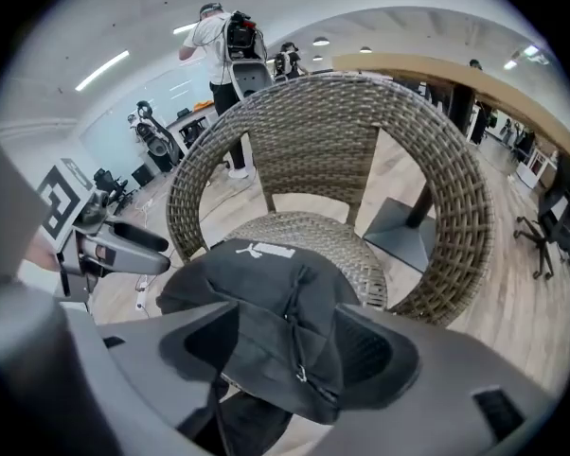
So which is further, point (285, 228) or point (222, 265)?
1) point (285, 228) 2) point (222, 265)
1) point (285, 228)
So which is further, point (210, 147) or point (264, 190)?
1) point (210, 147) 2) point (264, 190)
2) point (264, 190)
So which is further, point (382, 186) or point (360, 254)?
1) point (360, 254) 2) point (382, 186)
2) point (382, 186)
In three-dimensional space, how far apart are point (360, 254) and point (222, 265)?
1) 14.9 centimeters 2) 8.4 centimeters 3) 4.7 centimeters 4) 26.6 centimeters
4) 26.6 centimeters
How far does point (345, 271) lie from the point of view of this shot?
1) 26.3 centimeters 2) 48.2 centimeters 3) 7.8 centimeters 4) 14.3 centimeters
1) 26.3 centimeters
